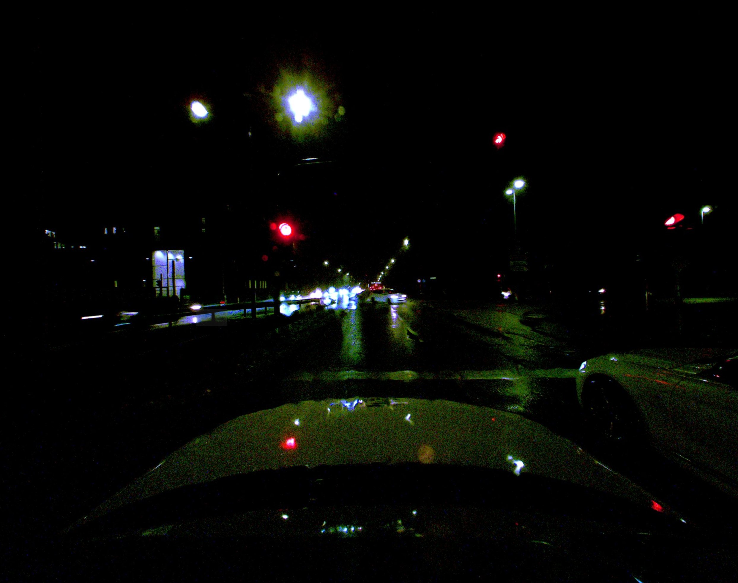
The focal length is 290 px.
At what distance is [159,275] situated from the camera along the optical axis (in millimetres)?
27385

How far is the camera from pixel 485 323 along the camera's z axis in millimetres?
11917

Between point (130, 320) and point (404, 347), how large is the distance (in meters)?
9.16

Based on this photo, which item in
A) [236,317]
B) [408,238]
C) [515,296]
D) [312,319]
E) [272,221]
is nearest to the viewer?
[272,221]

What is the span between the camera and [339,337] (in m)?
9.23

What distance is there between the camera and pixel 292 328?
9691 millimetres

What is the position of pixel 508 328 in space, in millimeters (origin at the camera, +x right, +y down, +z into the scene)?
(5034, 1320, 10368)

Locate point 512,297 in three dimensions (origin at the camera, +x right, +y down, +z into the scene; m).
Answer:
(15.65, 0.64, 31.13)

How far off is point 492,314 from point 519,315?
1301 mm

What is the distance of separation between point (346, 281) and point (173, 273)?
21.1 metres

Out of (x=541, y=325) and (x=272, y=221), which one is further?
(x=541, y=325)

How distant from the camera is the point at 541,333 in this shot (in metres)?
9.08

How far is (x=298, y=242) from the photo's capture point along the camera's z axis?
352 inches

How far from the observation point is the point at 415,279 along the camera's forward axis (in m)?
52.9

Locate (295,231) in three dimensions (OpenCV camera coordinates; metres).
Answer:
(-2.25, -1.84, 8.89)

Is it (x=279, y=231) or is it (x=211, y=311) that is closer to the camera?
(x=279, y=231)

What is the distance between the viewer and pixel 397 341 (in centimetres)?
851

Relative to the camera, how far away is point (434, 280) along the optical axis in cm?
4585

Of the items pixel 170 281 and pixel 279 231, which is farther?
pixel 170 281

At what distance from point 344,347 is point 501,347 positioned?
13.3ft

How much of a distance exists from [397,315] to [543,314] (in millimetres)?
7435

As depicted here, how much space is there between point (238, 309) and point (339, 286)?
27.4 m

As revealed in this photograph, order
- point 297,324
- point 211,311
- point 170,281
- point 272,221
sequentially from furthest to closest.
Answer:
1. point 170,281
2. point 211,311
3. point 297,324
4. point 272,221
